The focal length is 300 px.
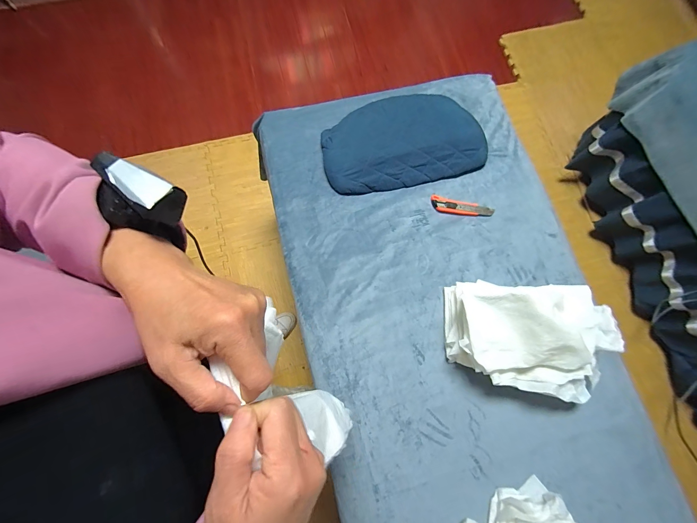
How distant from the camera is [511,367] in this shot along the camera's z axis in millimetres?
586

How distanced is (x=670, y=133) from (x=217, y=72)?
2170mm

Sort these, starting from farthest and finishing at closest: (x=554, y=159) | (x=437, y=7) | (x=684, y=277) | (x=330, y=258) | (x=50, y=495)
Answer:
(x=437, y=7) > (x=554, y=159) > (x=684, y=277) > (x=330, y=258) > (x=50, y=495)

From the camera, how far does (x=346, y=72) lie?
2.27 m

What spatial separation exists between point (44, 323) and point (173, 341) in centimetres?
6.6

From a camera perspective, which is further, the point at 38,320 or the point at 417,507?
the point at 417,507

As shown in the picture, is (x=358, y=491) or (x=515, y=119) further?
(x=515, y=119)

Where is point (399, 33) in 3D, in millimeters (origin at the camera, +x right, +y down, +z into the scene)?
(333, -1487, 1972)

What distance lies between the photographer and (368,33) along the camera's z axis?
6.572 feet

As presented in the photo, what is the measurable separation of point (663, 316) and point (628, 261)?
23.5 cm

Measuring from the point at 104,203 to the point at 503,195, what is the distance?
819mm

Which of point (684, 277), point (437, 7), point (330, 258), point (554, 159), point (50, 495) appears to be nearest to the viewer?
point (50, 495)

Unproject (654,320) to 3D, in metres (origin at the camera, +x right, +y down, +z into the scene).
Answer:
(1.187, 0.229, 1.173)

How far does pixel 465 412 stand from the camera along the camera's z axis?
2.173 feet

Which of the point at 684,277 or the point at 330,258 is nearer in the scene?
the point at 330,258

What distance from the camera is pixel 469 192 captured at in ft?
2.58

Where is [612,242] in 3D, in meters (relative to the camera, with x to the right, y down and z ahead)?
(1.124, -0.082, 1.288)

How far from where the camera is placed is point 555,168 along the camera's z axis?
1449 mm

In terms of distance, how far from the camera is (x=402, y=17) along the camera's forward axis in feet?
6.32

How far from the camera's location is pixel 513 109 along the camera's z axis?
5.014 feet

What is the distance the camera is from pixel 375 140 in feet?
2.54

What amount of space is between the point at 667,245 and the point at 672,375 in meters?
0.50

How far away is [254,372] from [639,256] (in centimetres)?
158.6
